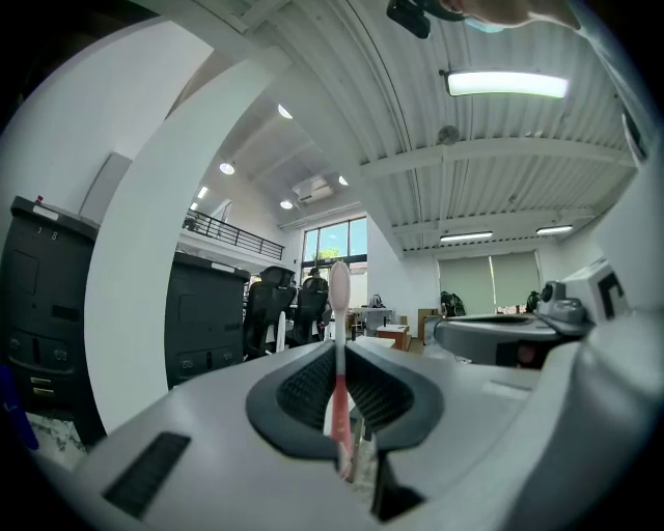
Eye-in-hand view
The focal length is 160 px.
Query: Please report the distance between the lens and the pink-and-white toothbrush @ (338, 341). Tell me briefly.
Result: About 0.11 m.
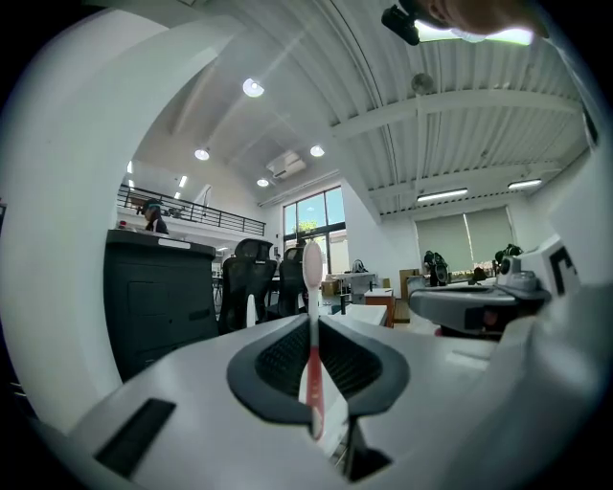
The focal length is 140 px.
Query: Please report the distance between the lens and the toothbrush @ (313, 266). Tell me briefly.
Result: About 0.10 m.
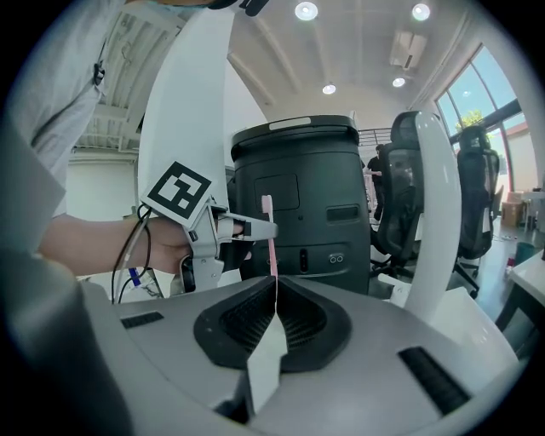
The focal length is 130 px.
Query: Please report the distance between the lens and the point at (261, 257). Tell me briefly.
Result: About 0.48 m.
